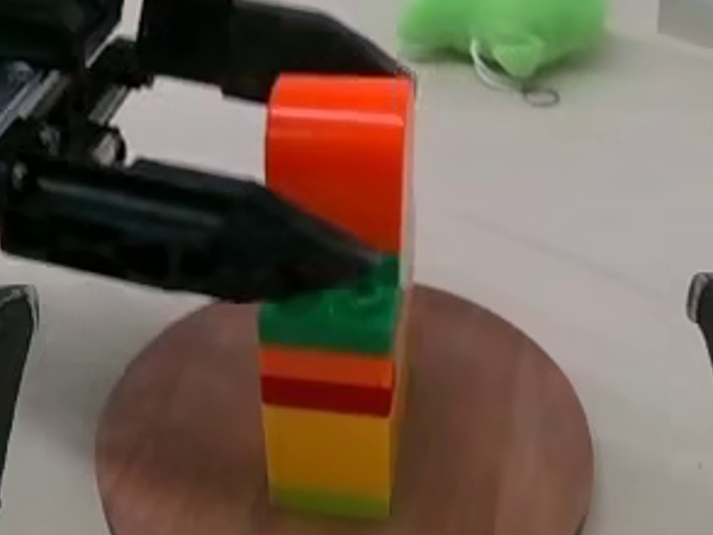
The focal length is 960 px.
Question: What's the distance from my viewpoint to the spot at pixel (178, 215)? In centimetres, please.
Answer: approximately 19.3 cm

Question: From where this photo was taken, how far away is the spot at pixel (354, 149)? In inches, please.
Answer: approximately 7.9 in

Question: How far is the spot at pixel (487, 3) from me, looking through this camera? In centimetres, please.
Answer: approximately 47.4 cm

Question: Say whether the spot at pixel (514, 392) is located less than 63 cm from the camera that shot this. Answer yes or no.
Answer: yes

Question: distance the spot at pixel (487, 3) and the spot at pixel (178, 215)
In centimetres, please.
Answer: approximately 32.1 cm

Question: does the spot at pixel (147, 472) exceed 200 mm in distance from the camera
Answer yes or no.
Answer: yes

